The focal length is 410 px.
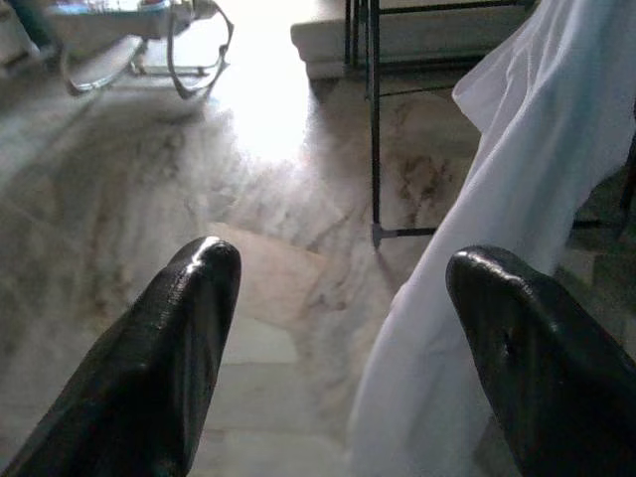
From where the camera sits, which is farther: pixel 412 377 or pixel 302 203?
pixel 302 203

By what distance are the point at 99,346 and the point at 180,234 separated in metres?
1.00

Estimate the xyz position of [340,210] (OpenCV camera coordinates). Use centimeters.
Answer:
(4.5, -7.4, 102.0)

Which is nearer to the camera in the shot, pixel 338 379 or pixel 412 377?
pixel 412 377

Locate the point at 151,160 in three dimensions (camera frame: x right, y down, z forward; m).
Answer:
(-0.517, -0.239, 1.217)

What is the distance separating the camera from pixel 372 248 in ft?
3.06

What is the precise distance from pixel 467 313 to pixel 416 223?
0.91m

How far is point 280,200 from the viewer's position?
106.1 centimetres

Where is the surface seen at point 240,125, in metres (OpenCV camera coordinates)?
(-0.263, -0.367, 1.302)

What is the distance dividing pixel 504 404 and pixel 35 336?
40.09 inches

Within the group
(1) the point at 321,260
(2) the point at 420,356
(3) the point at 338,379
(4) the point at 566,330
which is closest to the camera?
(4) the point at 566,330

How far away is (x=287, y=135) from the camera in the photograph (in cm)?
124.7

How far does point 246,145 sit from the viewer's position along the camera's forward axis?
1227mm

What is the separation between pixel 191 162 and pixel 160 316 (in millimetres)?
1213

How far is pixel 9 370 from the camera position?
812 mm

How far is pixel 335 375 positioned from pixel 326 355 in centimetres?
4.3

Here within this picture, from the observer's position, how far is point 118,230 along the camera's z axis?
102.8 cm

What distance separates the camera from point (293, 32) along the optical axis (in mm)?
1325

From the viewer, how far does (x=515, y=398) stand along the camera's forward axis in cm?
7.3

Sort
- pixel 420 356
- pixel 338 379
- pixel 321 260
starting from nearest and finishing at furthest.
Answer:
pixel 420 356 < pixel 338 379 < pixel 321 260

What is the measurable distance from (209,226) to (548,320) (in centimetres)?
100.6

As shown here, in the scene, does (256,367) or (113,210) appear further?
(113,210)

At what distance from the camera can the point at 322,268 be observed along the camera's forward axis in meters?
0.91
